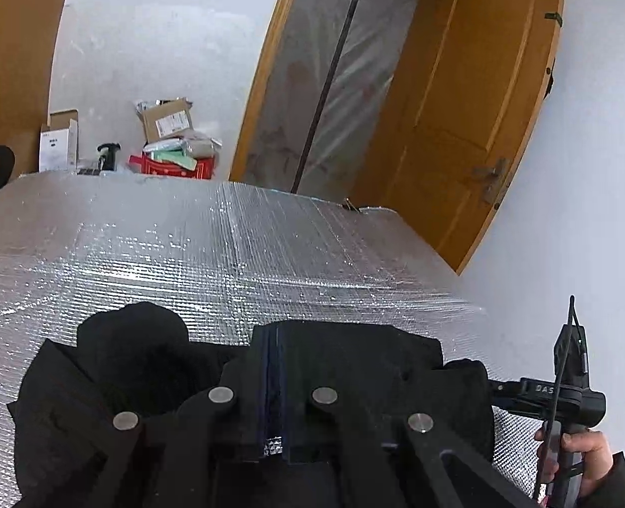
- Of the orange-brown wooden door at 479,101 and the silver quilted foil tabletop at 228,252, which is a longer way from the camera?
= orange-brown wooden door
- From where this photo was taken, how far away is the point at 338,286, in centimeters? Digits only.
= 45.5
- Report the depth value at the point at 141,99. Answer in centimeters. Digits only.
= 106.8
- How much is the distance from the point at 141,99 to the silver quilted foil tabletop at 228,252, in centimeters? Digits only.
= 111.3
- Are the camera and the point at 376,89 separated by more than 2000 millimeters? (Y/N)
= N
